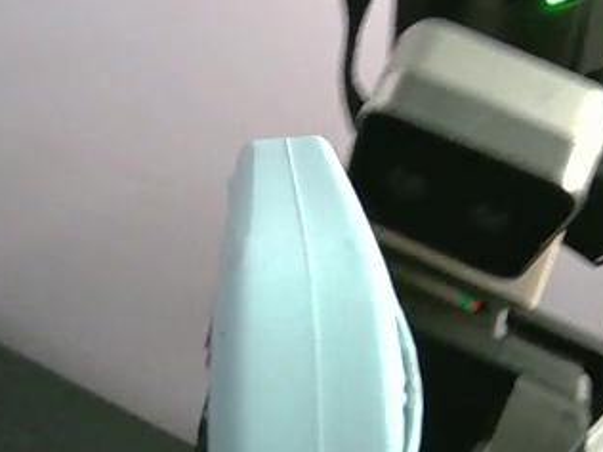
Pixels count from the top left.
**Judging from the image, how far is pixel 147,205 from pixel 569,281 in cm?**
42.4 cm

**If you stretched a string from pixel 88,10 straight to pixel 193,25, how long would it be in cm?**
10.2 cm

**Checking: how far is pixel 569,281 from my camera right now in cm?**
73.6 cm

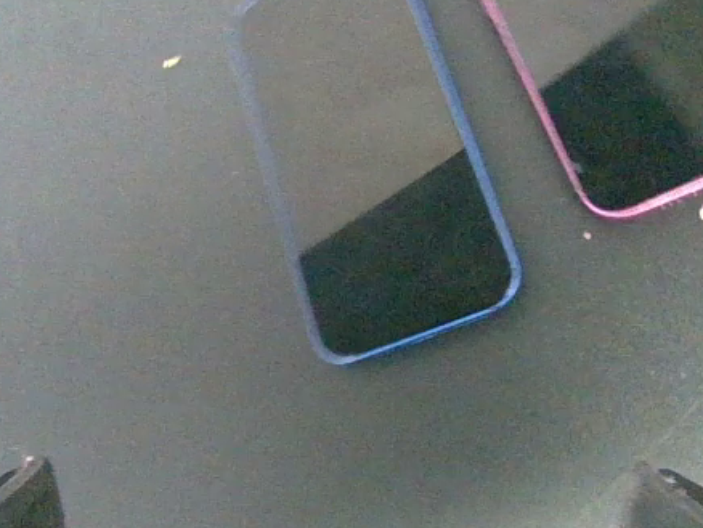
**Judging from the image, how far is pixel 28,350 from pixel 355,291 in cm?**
15.6 cm

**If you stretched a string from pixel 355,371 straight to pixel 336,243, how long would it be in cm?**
4.5 cm

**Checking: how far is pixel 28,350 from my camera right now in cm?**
27.0 cm

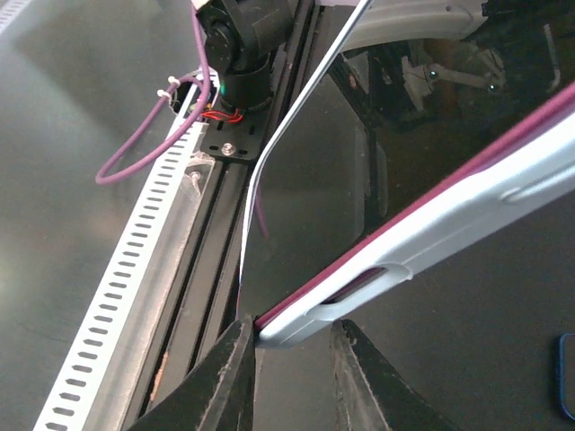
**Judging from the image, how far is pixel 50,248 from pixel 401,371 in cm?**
36.3 cm

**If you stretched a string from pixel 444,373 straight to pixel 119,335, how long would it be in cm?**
28.8 cm

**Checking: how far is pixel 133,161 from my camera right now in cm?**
41.6 cm

